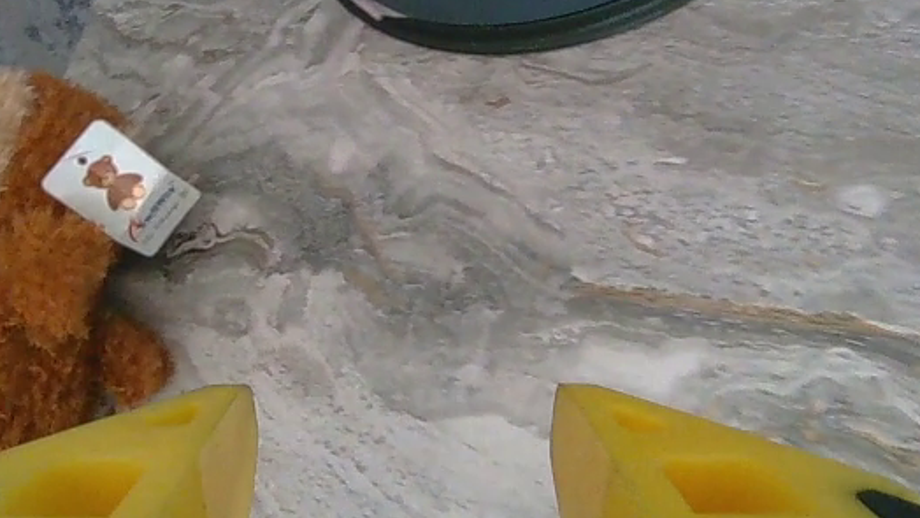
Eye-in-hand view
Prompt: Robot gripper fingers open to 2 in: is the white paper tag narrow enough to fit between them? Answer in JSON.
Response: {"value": true}

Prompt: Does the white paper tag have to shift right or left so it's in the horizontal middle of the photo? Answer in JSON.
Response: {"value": "right"}

